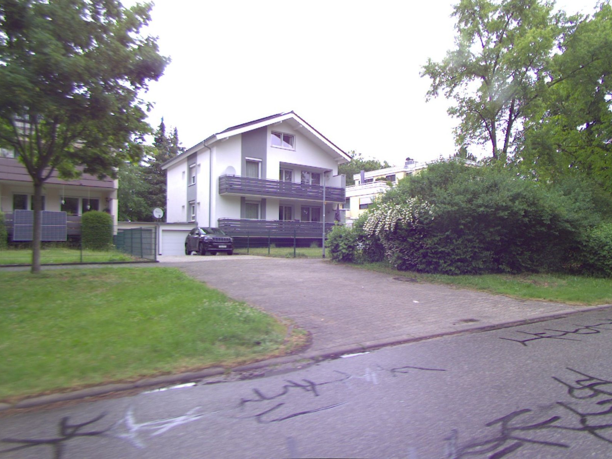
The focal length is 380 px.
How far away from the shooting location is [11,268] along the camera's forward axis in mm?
9943

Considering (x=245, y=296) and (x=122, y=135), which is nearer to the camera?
(x=245, y=296)

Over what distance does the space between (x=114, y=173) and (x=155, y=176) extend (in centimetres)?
4004

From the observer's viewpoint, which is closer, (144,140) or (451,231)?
(144,140)

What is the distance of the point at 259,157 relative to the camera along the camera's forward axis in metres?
27.9

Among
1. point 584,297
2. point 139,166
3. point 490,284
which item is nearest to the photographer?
point 584,297

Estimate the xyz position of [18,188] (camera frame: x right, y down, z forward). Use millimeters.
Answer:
(-16919, -2305, 23379)

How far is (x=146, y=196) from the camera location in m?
48.5

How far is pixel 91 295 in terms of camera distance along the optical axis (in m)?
7.76

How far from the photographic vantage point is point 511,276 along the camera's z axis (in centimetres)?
1097

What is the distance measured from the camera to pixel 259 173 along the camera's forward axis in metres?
27.9

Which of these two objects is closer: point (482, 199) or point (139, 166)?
point (482, 199)

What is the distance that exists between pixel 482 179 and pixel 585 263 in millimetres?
5631

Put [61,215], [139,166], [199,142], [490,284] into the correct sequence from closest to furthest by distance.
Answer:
[490,284], [61,215], [199,142], [139,166]

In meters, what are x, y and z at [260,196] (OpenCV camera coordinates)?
(-3.27, -2.32, 27.79)

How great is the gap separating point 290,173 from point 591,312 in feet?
81.3

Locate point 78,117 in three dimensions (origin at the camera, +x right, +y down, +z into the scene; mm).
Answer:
(-4866, -2310, 8427)

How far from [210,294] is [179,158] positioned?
27010 millimetres

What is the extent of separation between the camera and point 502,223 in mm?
12725

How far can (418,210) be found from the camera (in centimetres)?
1268

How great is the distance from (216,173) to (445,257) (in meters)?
17.8

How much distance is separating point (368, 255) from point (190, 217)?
59.0 feet

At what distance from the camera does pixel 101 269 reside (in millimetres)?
11016
